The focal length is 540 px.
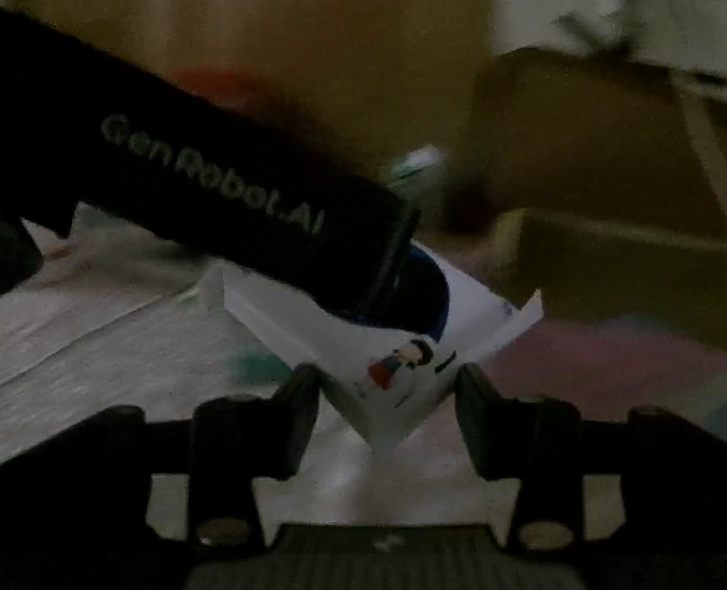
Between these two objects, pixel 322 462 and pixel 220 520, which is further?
pixel 322 462

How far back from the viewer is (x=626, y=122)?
1.585 feet

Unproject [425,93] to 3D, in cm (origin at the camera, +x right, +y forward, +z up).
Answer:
(6.5, 54.8, 21.5)

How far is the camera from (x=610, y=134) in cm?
49.1

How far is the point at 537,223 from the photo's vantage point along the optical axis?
474 millimetres

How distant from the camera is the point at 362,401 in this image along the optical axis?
0.410 feet

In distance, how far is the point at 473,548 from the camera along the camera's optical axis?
0.06 metres

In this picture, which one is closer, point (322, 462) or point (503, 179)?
point (322, 462)

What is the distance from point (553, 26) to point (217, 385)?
491 mm

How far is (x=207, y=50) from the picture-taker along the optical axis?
59.6 centimetres

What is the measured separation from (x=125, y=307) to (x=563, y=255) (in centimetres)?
37.3

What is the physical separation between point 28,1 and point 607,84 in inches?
32.30

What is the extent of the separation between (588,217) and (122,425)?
20.45 inches

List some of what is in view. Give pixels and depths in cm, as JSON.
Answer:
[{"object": "floor", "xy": [108, 317], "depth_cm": 32.4}]

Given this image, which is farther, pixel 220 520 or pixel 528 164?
pixel 528 164

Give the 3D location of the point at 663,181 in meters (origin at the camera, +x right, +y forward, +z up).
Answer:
(0.306, 0.481, 0.112)

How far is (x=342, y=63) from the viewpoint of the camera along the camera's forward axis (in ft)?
1.84

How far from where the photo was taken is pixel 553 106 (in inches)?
19.93
